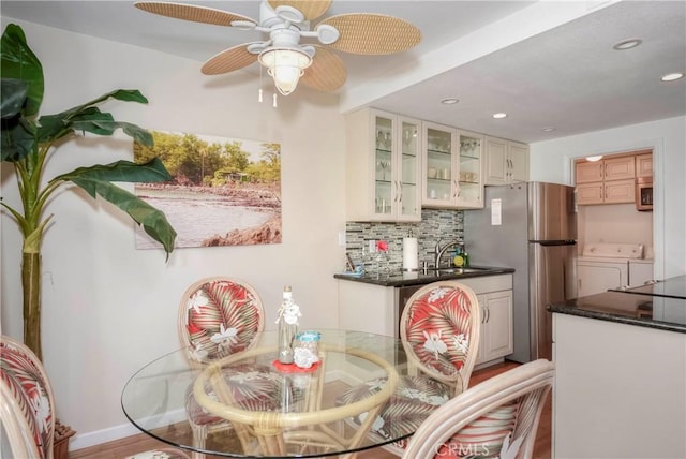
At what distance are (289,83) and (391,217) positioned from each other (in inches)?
75.7

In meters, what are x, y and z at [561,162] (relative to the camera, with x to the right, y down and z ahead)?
(2.35, -0.72, 4.34)

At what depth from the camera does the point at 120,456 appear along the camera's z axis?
7.50 ft

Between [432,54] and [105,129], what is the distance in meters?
1.97

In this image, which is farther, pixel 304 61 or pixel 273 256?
pixel 273 256

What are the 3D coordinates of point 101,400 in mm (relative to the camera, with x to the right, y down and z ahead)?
(-1459, 1032, 2434)

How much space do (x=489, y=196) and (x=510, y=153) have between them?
66cm

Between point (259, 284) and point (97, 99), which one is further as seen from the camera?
point (259, 284)

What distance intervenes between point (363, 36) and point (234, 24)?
52cm

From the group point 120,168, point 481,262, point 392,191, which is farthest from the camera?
point 481,262

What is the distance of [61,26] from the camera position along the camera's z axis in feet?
7.49

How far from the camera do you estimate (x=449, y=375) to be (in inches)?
67.6

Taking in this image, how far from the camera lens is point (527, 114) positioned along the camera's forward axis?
3.46 m

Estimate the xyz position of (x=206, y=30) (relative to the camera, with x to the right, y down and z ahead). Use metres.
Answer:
(-0.80, -1.16, 2.36)

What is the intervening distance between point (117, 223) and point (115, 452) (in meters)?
1.33

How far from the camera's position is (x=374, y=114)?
3.33 metres

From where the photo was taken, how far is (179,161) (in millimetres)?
2652

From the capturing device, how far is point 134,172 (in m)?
2.11

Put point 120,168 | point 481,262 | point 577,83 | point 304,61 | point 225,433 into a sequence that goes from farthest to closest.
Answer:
point 481,262
point 577,83
point 120,168
point 304,61
point 225,433

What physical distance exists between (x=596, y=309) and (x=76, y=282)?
9.02ft

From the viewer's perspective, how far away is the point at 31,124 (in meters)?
1.86

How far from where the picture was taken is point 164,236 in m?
2.03

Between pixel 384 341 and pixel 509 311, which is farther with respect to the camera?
pixel 509 311
